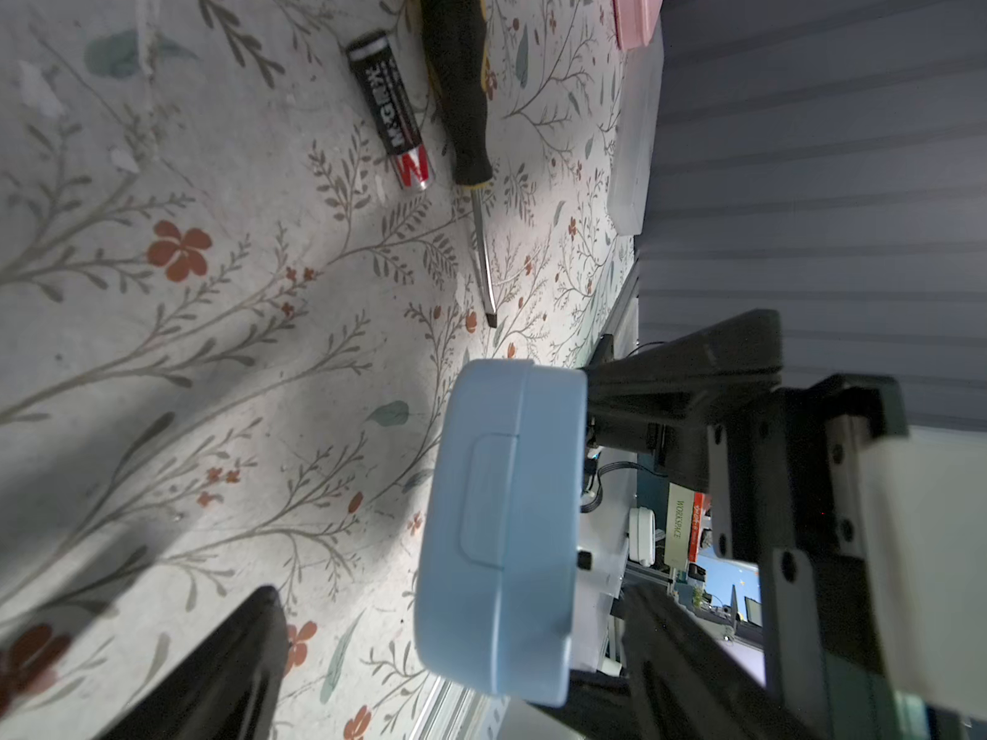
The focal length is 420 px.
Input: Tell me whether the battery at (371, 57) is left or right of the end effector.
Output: left
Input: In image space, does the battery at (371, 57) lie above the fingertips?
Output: Yes
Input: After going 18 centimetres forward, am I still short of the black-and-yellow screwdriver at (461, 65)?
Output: No
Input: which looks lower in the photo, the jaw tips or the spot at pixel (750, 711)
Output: The spot at pixel (750, 711)
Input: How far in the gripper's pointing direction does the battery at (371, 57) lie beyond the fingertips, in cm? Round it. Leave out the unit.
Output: 9
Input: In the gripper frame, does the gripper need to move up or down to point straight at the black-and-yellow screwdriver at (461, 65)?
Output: up
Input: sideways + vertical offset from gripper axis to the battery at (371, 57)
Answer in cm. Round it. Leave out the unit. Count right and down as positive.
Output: -2, -11
